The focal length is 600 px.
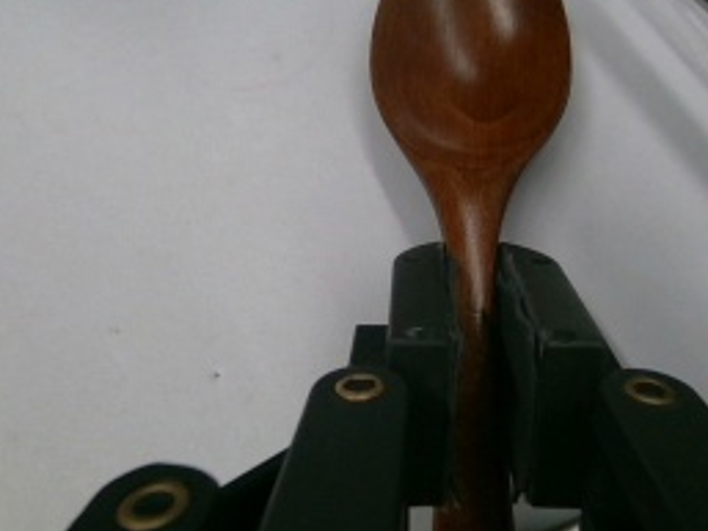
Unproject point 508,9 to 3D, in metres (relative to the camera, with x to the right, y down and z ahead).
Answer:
(0.026, -0.043, 0.096)

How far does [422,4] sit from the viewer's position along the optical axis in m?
0.100

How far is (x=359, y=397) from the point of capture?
0.214ft

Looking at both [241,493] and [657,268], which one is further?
[657,268]

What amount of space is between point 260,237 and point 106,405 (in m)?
0.043

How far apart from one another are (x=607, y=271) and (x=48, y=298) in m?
0.113

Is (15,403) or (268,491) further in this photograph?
(15,403)

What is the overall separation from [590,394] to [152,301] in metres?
0.089

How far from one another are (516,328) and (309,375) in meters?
0.051

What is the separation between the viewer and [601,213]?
11.9cm

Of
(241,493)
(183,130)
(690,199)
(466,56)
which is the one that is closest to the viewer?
(241,493)

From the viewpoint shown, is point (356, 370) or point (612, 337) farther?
point (612, 337)

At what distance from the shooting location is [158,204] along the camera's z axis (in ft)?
0.435

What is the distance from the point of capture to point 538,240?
0.119 metres

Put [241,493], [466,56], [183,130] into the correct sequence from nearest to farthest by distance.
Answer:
[241,493] → [466,56] → [183,130]

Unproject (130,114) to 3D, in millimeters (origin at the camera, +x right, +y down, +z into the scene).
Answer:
(-51, -35, 141)

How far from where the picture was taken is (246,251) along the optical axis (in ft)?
0.414

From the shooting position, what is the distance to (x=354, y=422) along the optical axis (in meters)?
0.062

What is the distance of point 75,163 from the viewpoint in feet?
0.454

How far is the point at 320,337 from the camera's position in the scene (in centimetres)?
11.8

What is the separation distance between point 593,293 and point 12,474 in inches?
4.50

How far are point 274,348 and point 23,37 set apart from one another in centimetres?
10.4

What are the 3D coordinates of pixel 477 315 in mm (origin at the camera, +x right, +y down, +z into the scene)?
(18, 7, 85)
